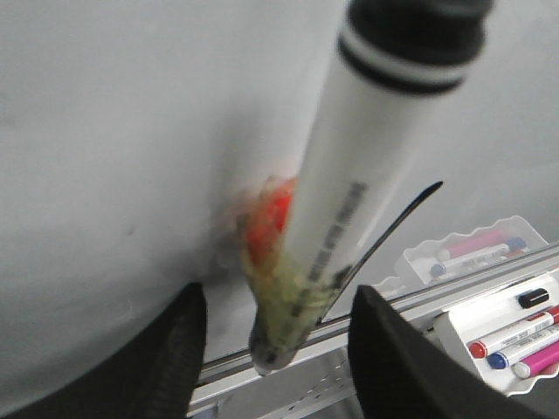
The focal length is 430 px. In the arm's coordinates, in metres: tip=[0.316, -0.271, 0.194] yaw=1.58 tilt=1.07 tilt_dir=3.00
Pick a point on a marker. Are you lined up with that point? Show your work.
Marker: pixel (517, 331)
Going straight down, the gripper lands at: (278, 314)
Offset right in the picture ≈ 0.323 m
Offset up in the picture ≈ 0.127 m (as if seen from straight overhead; perspective puts the point's pixel below the landing spot)
Picture right, in the arm's axes = (cos(yaw), sin(yaw)) = (cos(1.58), sin(1.58)) = (-0.009, 1.000)
Picture up, in the arm's axes = (-sin(yaw), cos(yaw)) = (-1.000, -0.009)
Move = offset right * picture right + offset up * picture up = 0.323 * (-0.009, 1.000) + 0.127 * (-1.000, -0.009) = (-0.130, 0.322) m
Goal = tip + move = (0.316, -0.271) + (-0.130, 0.322) = (0.186, 0.051) m
Distance to move = sqrt((-0.130)^2 + 0.322^2) = 0.347 m
Lined up (within 0.02 m)? 0.347 >= 0.02, so no
